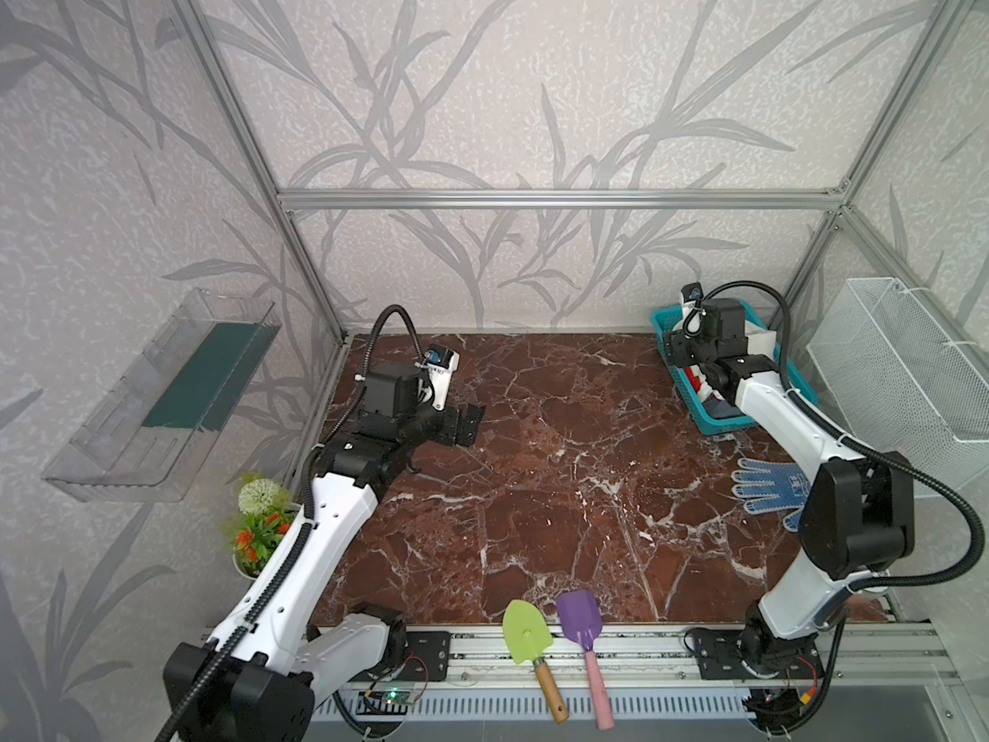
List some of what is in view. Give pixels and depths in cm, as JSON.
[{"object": "small green circuit board", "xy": [387, 702], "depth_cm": 72.1}, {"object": "aluminium front rail", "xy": [522, 658], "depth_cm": 75.0}, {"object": "green toy shovel", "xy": [527, 639], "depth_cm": 76.3}, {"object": "purple toy shovel", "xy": [580, 611], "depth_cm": 79.0}, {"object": "aluminium frame crossbar", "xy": [789, 200], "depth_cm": 97.0}]
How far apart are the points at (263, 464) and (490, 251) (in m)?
0.683
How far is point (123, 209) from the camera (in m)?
0.633
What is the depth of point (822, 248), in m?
1.054
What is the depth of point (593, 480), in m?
0.965
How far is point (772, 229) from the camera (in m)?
1.060
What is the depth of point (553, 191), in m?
0.982
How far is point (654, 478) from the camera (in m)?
0.969
